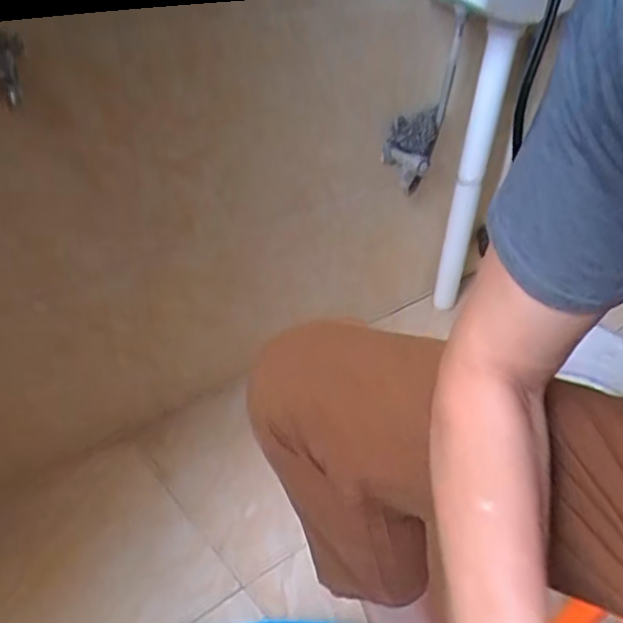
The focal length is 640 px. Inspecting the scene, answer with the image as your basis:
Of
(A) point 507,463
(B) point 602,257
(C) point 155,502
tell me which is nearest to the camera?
(B) point 602,257

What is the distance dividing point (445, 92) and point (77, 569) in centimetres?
89.2

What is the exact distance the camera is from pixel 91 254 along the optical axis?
79.9 cm

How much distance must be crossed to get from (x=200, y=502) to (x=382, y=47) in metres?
0.74

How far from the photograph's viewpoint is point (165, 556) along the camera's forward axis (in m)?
0.83

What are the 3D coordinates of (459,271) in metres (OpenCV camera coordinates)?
(0.302, -0.081, 1.299)

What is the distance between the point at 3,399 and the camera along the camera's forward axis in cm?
83.2

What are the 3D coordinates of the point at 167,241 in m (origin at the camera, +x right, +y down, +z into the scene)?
(-0.198, -0.096, 0.876)

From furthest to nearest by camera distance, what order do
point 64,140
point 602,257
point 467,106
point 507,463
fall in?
1. point 467,106
2. point 64,140
3. point 507,463
4. point 602,257

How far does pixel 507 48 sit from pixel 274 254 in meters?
0.52

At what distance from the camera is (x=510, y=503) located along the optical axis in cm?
35.3

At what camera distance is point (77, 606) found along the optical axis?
77.6 cm

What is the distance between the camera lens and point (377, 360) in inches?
17.35

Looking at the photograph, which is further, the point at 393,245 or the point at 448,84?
the point at 393,245

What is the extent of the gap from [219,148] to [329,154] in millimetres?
258

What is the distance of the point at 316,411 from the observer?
44.0 centimetres

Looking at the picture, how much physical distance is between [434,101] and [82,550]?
0.85 meters

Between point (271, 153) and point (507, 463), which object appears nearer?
point (507, 463)

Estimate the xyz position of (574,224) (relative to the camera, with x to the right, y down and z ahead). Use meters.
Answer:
(0.126, -0.042, 0.306)

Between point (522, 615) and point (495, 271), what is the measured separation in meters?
0.18

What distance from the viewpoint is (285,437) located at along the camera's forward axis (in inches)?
18.00

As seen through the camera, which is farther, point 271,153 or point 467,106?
point 467,106

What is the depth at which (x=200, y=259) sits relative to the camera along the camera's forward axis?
948 mm
